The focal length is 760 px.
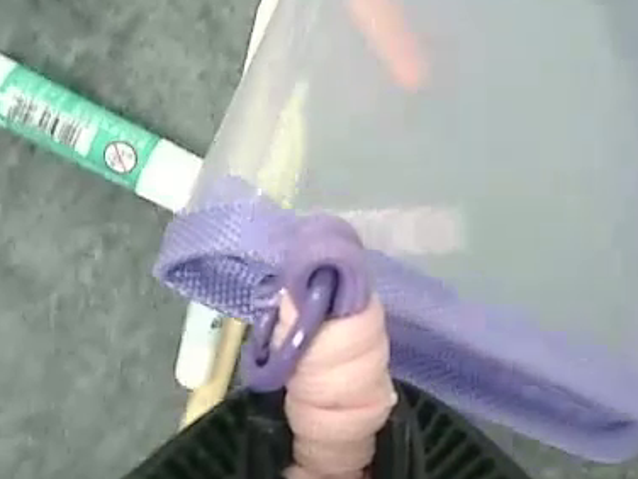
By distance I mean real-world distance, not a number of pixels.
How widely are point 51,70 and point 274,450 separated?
0.621 ft

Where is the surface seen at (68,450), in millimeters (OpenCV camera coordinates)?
(-84, 71, 265)

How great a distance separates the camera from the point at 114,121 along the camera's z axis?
0.833ft

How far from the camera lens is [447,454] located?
113 mm

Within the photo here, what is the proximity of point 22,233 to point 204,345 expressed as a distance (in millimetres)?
70

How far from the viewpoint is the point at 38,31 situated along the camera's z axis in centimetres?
26.7

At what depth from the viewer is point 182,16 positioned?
27.2 centimetres

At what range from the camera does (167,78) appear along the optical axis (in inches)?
10.66

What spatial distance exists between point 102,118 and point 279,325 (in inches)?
6.12

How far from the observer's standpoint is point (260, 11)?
0.887 ft

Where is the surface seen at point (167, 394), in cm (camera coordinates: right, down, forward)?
(-5.2, 5.4, 26.8)

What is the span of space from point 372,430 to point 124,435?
0.549 ft

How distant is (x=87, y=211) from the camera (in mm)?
267

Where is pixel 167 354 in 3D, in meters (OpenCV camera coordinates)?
(-0.052, 0.040, 0.268)

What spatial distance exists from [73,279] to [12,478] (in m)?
0.07

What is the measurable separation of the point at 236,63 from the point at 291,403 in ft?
0.58

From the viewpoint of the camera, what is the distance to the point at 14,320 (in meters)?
0.26

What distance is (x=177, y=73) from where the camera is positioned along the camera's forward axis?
27.1cm
